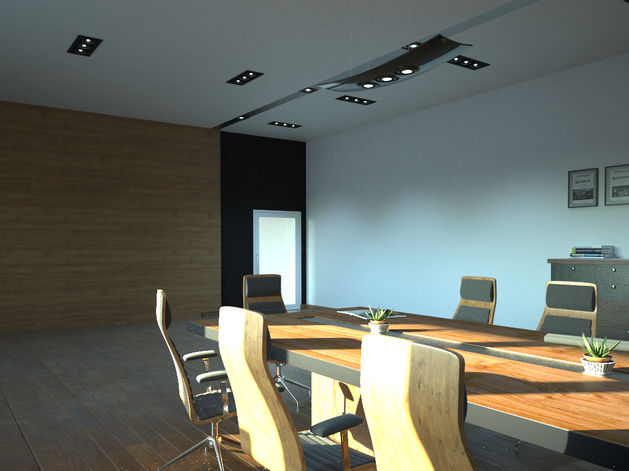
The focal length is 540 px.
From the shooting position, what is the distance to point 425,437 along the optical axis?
148cm

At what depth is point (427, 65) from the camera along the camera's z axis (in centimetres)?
348

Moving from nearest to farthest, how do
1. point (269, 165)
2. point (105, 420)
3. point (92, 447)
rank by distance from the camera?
point (92, 447) → point (105, 420) → point (269, 165)

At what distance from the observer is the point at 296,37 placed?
6033 mm

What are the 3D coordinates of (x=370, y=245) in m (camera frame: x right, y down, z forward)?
(1.06, -0.30, 10.40)

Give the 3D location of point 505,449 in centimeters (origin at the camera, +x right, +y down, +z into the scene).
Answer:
(130, 129, 370)

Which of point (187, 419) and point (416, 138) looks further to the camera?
point (416, 138)

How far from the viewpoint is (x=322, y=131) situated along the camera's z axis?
11.0 m

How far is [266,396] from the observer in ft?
7.38

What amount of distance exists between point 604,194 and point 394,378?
6305mm

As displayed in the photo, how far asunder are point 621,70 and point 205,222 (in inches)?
287

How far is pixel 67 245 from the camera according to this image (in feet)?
30.2

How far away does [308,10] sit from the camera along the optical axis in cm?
536

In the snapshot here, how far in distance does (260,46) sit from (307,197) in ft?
19.3

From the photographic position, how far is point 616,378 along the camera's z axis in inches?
96.0

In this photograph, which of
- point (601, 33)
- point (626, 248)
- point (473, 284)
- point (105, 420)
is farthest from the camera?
point (626, 248)

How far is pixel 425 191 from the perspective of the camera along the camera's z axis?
30.2ft

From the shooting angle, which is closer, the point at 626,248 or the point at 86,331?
the point at 626,248

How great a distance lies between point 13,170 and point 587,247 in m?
8.53

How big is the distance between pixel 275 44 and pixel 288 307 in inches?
263

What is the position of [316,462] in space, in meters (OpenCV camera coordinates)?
(0.01, 0.91, 2.46)

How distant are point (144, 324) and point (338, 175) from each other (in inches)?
188
